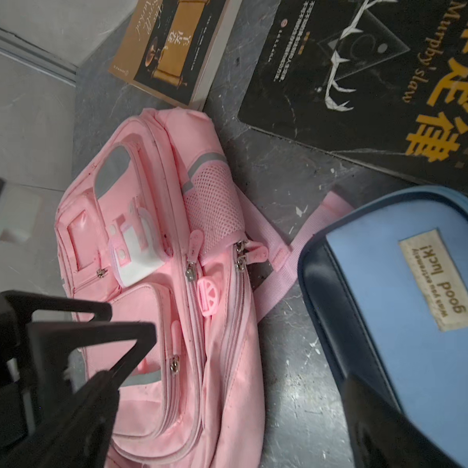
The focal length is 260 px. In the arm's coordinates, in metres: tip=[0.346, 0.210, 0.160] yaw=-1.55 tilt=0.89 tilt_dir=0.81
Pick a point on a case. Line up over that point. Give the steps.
Case: pixel (457, 324)
Where the gripper would land: (329, 330)
Gap right in the image ≈ 0.064 m
Gap up in the image ≈ 0.011 m
Image right, in the arm's axes = (cos(yaw), sin(yaw)) = (cos(-1.55), sin(-1.55)) = (0.021, -1.000)
Image up, in the arm's axes = (-sin(yaw), cos(yaw)) = (1.000, 0.021)
Move = gap right × image right + gap up × image up = 0.064 × (0.021, -1.000) + 0.011 × (1.000, 0.021) = (0.012, -0.064) m
Goal = tip + move = (0.346, 0.210) + (0.012, -0.064) = (0.358, 0.146) m
Length of the move = √(0.012² + (-0.064)²) = 0.065 m
Lined up to begin with (within 0.02 m)? 0.065 ≥ 0.02, so no
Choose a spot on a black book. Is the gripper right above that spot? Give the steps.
Black book: pixel (438, 81)
Where the gripper would land: (329, 330)
Gap right in the image ≈ 0.065 m
Gap up in the image ≈ 0.147 m
Image right, in the arm's axes = (cos(yaw), sin(yaw)) = (cos(-1.55), sin(-1.55)) = (0.021, -1.000)
Image up, in the arm's axes = (-sin(yaw), cos(yaw)) = (1.000, 0.021)
Move = gap right × image right + gap up × image up = 0.065 × (0.021, -1.000) + 0.147 × (1.000, 0.021) = (0.148, -0.062) m
Goal = tip + move = (0.346, 0.210) + (0.148, -0.062) = (0.494, 0.148) m
Length of the move = √(0.148² + (-0.062)²) = 0.160 m
Lined up (within 0.02 m)? 0.160 ≥ 0.02, so no
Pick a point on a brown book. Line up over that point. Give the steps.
Brown book: pixel (169, 44)
Where the gripper would land: (329, 330)
Gap right in the image ≈ -0.205 m
Gap up in the image ≈ 0.317 m
Image right, in the arm's axes = (cos(yaw), sin(yaw)) = (cos(-1.55), sin(-1.55)) = (0.021, -1.000)
Image up, in the arm's axes = (-sin(yaw), cos(yaw)) = (1.000, 0.021)
Move = gap right × image right + gap up × image up = -0.205 × (0.021, -1.000) + 0.317 × (1.000, 0.021) = (0.313, 0.212) m
Goal = tip + move = (0.346, 0.210) + (0.313, 0.212) = (0.659, 0.422) m
Length of the move = √(0.313² + 0.212²) = 0.378 m
Lined up to begin with (within 0.02 m)? 0.378 ≥ 0.02, so no
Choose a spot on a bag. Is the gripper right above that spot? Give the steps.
Bag: pixel (162, 284)
Where the gripper would land: (329, 330)
Gap right in the image ≈ -0.177 m
Gap up in the image ≈ 0.022 m
Image right, in the arm's axes = (cos(yaw), sin(yaw)) = (cos(-1.55), sin(-1.55)) = (0.021, -1.000)
Image up, in the arm's axes = (-sin(yaw), cos(yaw)) = (1.000, 0.021)
Move = gap right × image right + gap up × image up = -0.177 × (0.021, -1.000) + 0.022 × (1.000, 0.021) = (0.018, 0.177) m
Goal = tip + move = (0.346, 0.210) + (0.018, 0.177) = (0.364, 0.387) m
Length of the move = √(0.018² + 0.177²) = 0.178 m
Lined up (within 0.02 m)? 0.178 ≥ 0.02, so no
